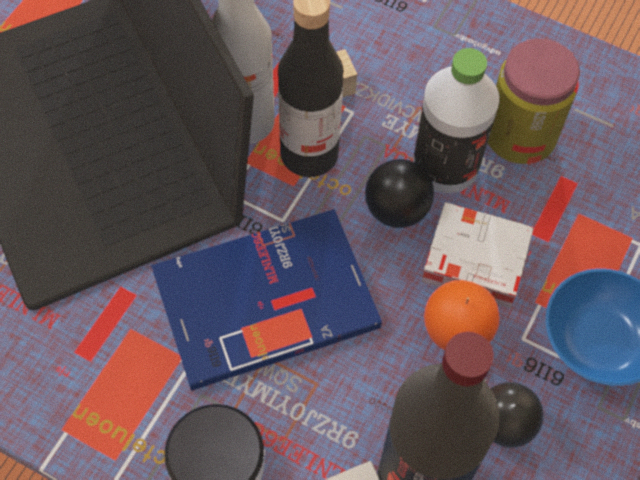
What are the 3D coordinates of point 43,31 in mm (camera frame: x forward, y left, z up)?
(1125, 295, 223)

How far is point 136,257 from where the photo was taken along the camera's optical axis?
1001 millimetres

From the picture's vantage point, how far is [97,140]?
106.2 cm

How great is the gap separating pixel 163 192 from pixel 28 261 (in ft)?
0.474

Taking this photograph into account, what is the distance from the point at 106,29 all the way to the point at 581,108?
20.12 inches

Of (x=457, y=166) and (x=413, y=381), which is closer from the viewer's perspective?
(x=413, y=381)

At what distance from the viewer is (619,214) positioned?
1046 mm

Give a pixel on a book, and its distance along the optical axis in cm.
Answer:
(264,298), 98.0 cm

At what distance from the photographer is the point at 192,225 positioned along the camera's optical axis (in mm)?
1018

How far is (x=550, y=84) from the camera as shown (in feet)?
3.196

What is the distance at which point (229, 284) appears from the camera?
3.235ft

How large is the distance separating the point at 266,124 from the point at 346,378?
275mm

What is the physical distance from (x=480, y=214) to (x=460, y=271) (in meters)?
0.065

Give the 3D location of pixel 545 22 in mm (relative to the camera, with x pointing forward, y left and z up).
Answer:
(1157, -248, 239)

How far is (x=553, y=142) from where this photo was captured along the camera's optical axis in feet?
3.434

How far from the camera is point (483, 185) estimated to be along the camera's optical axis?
1059 millimetres

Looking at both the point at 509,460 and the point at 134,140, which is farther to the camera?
the point at 134,140

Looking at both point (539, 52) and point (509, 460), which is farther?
point (539, 52)

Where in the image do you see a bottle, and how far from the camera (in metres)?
(310, 93), 0.935 metres
